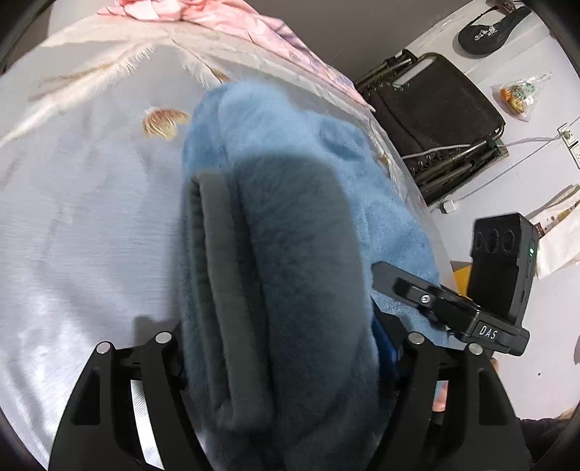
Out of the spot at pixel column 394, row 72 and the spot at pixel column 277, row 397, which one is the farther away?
the spot at pixel column 394, row 72

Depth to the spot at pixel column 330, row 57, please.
74.4 centimetres

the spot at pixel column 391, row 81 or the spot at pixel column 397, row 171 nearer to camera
the spot at pixel column 397, row 171

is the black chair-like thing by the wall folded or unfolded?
folded

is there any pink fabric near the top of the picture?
yes, there's some pink fabric along the top edge.

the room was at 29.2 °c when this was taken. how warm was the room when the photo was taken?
it was 29.2 °c.

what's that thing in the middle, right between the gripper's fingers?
a bunched-up blue fabric item

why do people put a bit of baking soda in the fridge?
it helps soak up bad smells.

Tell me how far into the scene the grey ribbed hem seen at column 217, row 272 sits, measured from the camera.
7.3 centimetres

